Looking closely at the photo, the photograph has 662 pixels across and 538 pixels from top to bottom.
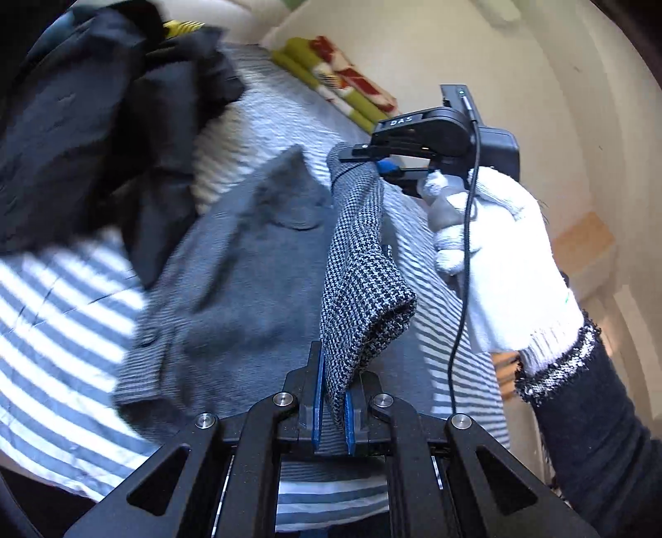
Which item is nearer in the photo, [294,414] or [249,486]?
[249,486]

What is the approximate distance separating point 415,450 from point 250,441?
0.04 m

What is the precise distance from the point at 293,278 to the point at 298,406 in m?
0.17

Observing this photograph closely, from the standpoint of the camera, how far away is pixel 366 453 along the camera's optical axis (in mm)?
65

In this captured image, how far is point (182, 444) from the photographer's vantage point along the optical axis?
4.9cm

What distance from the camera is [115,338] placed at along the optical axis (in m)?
0.12

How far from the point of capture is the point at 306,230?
27.9 cm

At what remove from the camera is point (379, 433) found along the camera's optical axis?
0.07 m

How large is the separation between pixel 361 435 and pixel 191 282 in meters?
0.16

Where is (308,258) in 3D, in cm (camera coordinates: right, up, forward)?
(-2.3, 2.2, 25.7)

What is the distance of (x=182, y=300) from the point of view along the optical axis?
159 mm

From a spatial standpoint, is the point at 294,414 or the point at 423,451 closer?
the point at 423,451

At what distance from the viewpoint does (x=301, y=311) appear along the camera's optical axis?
0.22 meters

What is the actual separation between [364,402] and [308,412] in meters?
0.02

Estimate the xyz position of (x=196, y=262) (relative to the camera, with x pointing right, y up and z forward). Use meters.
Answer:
(-0.105, 0.013, 0.179)

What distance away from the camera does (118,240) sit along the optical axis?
15.3 cm
